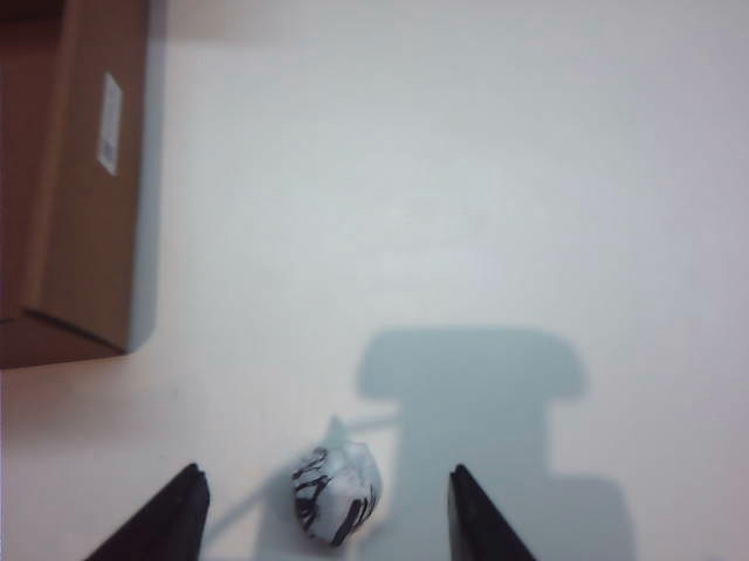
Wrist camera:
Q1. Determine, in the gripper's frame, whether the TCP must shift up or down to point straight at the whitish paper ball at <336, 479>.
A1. down

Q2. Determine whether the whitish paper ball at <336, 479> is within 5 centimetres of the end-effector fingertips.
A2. no

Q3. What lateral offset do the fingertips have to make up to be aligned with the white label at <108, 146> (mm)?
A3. left: 102 millimetres

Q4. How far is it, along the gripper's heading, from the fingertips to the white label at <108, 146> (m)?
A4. approximately 0.143 metres

